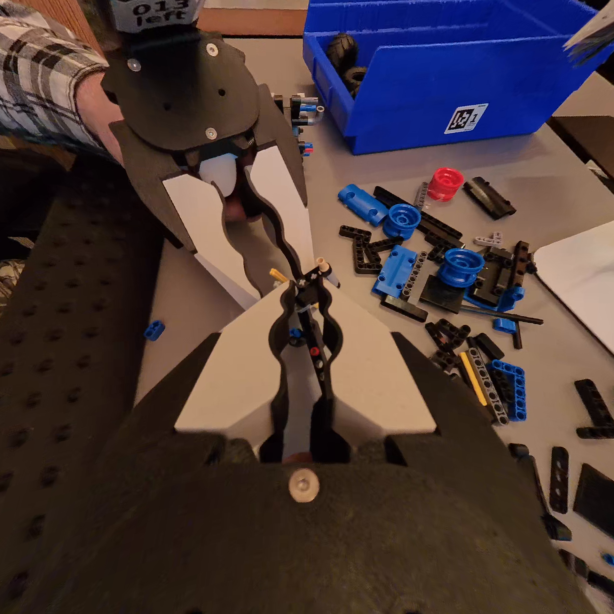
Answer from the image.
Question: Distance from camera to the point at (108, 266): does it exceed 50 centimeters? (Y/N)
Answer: N

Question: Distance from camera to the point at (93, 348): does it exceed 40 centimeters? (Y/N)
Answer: N

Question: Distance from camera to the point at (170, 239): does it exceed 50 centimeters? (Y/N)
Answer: N

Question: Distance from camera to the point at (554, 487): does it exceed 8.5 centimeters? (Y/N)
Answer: Y

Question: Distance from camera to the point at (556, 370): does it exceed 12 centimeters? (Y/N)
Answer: Y

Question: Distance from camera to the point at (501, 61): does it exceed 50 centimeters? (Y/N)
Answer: N

